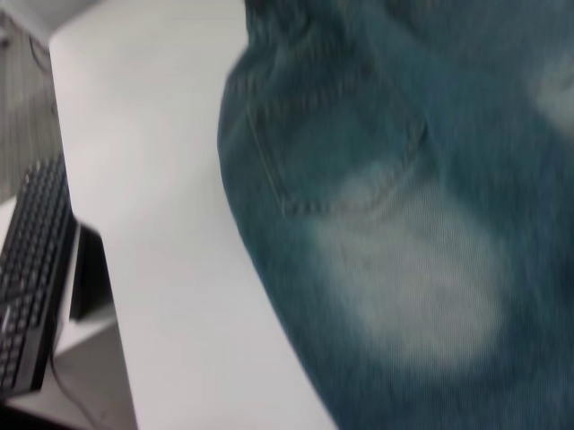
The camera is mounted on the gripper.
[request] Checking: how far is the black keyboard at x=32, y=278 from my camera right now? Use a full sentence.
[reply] The estimated depth of the black keyboard at x=32, y=278 from the camera is 31.5 inches.
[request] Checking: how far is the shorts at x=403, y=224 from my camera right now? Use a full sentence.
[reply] The estimated depth of the shorts at x=403, y=224 from the camera is 13.6 inches.
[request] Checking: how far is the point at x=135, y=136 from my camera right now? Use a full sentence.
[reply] The estimated depth of the point at x=135, y=136 from the camera is 21.3 inches.
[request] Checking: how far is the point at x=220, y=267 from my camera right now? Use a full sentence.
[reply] The estimated depth of the point at x=220, y=267 from the camera is 15.9 inches.
